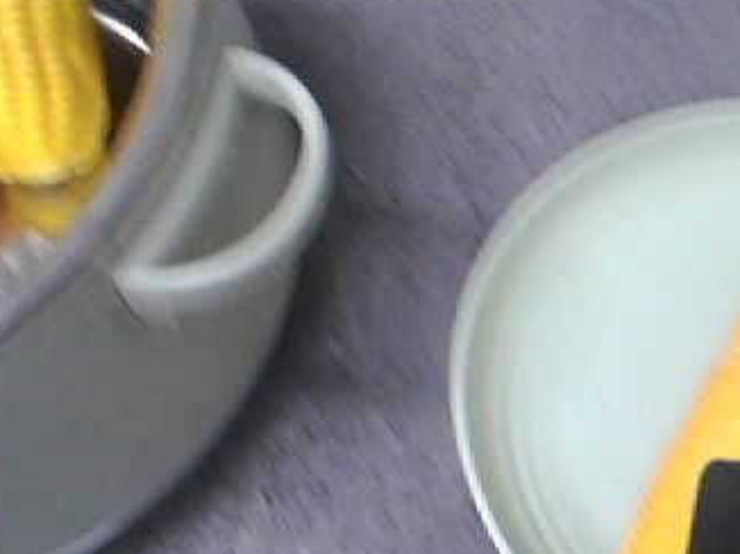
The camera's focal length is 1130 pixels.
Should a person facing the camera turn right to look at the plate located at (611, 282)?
no
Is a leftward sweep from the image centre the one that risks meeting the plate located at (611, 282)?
no
